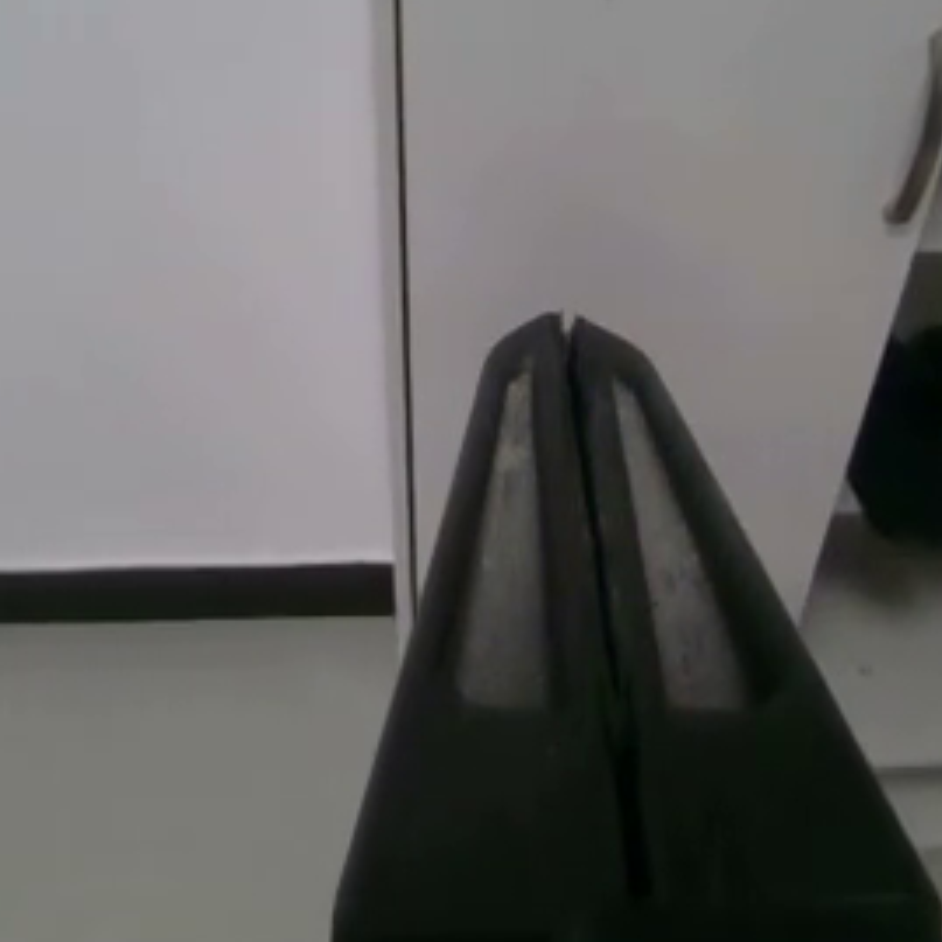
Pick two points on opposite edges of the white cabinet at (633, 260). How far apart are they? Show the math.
Real size ≈ 25.2 cm
Endpoints: (404, 258), (908, 264)
Size in pixels = √((908 − 404)² + (264 − 258)²) = 504 px
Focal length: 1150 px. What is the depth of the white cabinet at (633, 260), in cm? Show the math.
Distance from the camera = focal length × real size / size in pixels = 1150 × 25.2 / 504 = 57.5 cm
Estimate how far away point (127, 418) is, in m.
1.000
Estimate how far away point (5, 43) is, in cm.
77.5
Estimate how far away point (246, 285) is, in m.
0.915
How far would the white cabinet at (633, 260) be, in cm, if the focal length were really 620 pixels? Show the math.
Distance from the camera = focal length × real size / size in pixels = 620 × 25.2 / 504 = 31.0 cm
